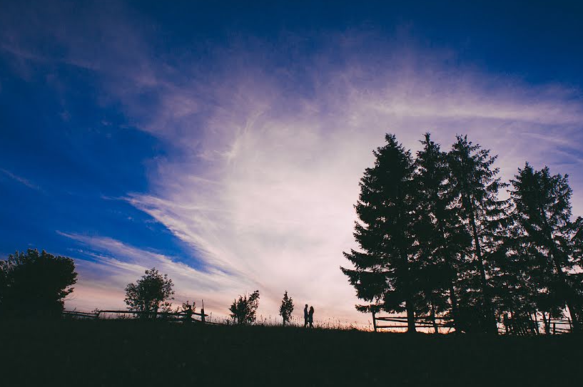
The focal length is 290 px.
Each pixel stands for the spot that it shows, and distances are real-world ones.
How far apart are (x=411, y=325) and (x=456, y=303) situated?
3.56 meters

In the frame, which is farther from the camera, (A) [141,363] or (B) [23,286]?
(B) [23,286]

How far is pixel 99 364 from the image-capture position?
9022 mm

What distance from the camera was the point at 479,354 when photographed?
11.2 m

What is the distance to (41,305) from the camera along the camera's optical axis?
4343 cm

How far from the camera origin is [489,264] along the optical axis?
69.6 feet

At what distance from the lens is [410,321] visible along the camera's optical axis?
63.4 ft

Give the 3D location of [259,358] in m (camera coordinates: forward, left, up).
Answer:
(10.06, 1.12, -5.82)

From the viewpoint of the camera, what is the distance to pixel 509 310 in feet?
69.1

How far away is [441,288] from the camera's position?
1959 cm

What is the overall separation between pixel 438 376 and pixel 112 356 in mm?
10787

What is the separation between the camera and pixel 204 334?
13.2m

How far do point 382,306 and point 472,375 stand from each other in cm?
1110

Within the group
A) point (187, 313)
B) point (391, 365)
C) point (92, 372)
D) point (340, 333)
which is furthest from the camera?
point (187, 313)

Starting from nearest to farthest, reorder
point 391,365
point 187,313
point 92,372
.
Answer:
point 92,372, point 391,365, point 187,313

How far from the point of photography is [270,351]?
11.0m

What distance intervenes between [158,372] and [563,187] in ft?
116

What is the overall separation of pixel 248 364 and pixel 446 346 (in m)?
8.50

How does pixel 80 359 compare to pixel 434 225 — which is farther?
pixel 434 225

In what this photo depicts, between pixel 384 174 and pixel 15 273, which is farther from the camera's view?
pixel 15 273

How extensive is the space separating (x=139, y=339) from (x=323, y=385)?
8006mm

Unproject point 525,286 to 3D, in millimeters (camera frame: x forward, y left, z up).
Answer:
(23869, -19446, -7775)

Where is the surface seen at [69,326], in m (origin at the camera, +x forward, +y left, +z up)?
(13.78, 10.72, -6.42)
